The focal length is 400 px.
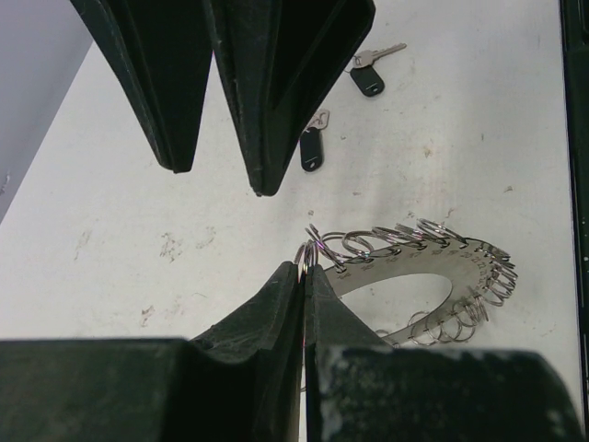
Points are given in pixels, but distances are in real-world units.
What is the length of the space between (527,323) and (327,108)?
25.7 cm

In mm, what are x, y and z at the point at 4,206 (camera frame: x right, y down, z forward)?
(-438, -21, 623)

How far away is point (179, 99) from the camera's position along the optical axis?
0.15 metres

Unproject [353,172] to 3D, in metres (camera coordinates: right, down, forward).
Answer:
(0.052, -0.042, 0.342)

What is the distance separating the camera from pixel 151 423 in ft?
0.10

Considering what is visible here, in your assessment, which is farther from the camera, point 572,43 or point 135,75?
point 572,43

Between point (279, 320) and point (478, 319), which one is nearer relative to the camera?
point (279, 320)

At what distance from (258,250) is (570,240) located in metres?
0.24

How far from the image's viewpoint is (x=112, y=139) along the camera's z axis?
552mm

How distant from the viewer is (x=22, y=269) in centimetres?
52.2

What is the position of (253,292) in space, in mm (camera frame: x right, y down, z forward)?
(-34, 61, 340)

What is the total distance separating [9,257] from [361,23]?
58.3 centimetres

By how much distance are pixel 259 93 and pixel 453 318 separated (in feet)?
0.66

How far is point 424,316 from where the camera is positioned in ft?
0.87

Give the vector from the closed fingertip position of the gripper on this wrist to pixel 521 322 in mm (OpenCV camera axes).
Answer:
(137, 44, 87)

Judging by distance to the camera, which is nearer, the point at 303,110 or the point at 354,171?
the point at 303,110

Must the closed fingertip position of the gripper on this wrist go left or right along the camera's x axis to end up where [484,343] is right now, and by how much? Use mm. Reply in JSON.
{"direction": "right", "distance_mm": 116}

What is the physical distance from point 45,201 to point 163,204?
0.23 meters

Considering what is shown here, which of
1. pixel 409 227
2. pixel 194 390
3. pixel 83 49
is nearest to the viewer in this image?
pixel 194 390

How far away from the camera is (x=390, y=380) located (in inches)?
1.20

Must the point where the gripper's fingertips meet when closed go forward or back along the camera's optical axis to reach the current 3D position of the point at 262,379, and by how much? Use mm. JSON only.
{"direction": "back", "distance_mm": 89}

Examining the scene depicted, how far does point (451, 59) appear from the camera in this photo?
1.128 feet

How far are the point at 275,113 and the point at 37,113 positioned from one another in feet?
2.34

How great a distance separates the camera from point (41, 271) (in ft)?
1.64

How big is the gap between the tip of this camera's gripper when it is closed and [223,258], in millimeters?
233

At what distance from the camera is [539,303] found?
236mm

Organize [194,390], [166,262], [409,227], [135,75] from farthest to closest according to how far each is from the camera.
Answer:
[166,262]
[409,227]
[135,75]
[194,390]
